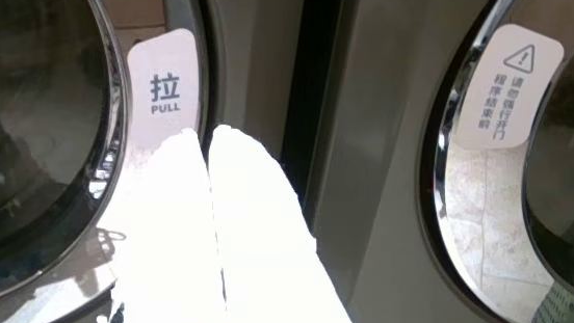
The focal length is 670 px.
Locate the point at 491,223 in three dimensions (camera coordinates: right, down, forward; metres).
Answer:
(0.165, 0.052, 0.605)

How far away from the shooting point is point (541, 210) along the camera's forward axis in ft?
1.994

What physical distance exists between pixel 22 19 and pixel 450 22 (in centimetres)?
29.4

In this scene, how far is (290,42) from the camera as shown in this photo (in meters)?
0.525

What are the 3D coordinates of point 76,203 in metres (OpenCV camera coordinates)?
(-0.178, 0.035, 0.554)

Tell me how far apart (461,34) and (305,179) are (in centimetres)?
19.3

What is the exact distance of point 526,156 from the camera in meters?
0.560

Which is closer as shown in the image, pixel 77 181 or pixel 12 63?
pixel 12 63

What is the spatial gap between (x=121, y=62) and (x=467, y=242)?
332 millimetres

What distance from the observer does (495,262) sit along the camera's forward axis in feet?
2.076

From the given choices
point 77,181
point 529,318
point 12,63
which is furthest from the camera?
point 529,318

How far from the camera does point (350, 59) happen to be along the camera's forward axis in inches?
20.69

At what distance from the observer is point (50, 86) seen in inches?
19.25

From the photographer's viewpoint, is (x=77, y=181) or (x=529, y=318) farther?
(x=529, y=318)

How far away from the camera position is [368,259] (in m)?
0.632

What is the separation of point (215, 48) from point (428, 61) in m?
0.150

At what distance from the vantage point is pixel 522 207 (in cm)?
59.5

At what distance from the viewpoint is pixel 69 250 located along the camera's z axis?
0.566m

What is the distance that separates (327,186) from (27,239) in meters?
0.265

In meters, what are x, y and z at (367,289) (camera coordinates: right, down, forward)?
(0.072, 0.118, 0.655)

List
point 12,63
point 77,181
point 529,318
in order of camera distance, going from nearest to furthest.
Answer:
1. point 12,63
2. point 77,181
3. point 529,318

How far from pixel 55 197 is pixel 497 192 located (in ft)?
1.180

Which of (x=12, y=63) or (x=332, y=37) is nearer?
(x=12, y=63)
